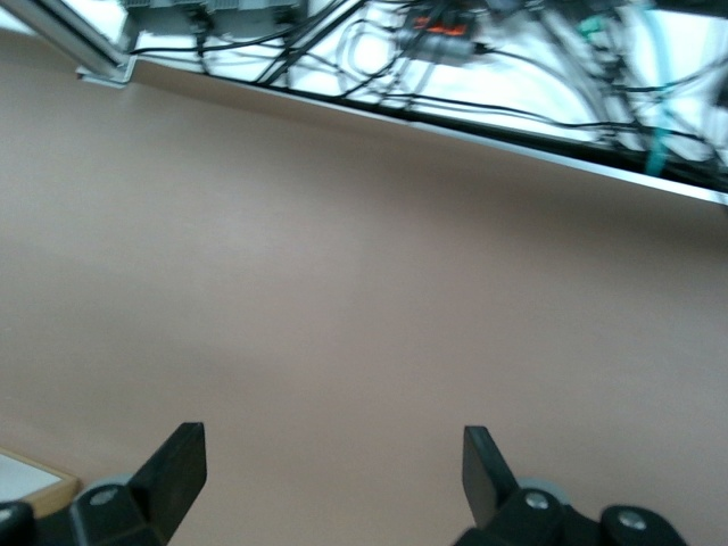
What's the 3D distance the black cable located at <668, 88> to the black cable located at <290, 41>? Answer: 0.460 metres.
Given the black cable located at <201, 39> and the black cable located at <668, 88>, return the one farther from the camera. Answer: The black cable located at <201, 39>.
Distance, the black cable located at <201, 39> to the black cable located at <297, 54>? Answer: 0.135 metres.
